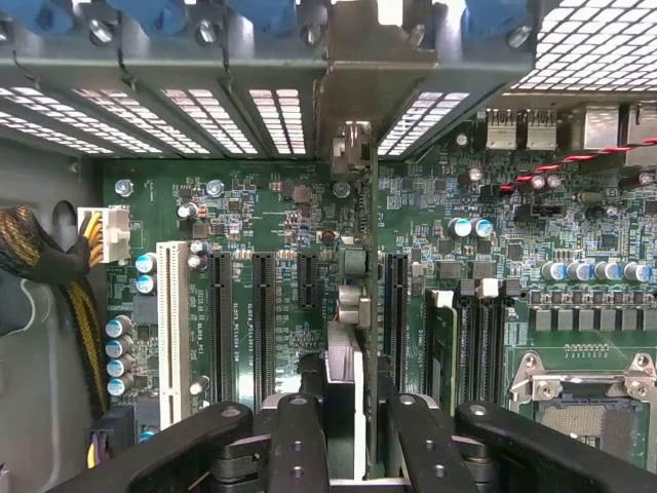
farther object (the spot at pixel (x=585, y=337) | the spot at pixel (x=276, y=460))	spot at pixel (x=585, y=337)
the green motherboard at (x=276, y=222) camera range (millimeters)	189
more remote of the processor socket at (x=585, y=402) and the spot at pixel (x=263, y=102)	processor socket at (x=585, y=402)
closest between the spot at pixel (x=450, y=203) and the spot at pixel (x=508, y=451)	spot at pixel (x=508, y=451)
depth to the spot at pixel (x=37, y=466) (millimeters)	154
the spot at pixel (x=507, y=70) range from camera (millimeters)	82
